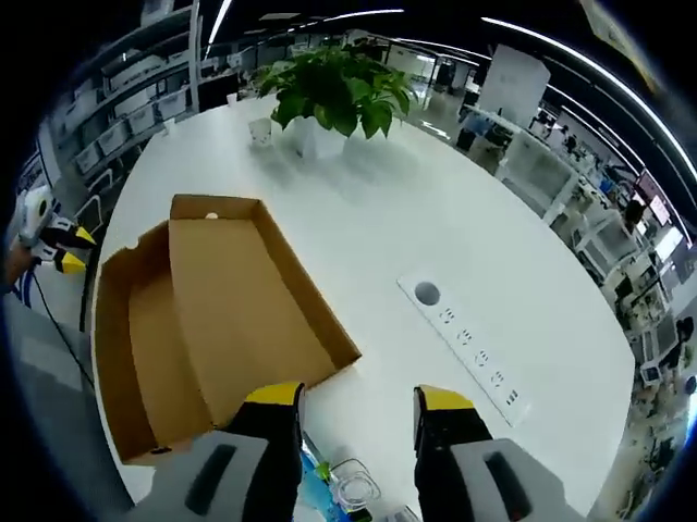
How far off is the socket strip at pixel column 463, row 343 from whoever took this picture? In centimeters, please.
30
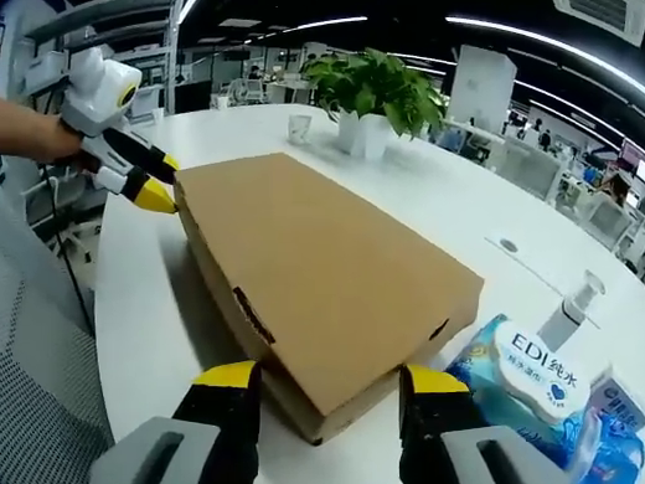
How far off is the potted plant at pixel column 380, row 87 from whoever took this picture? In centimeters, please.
53
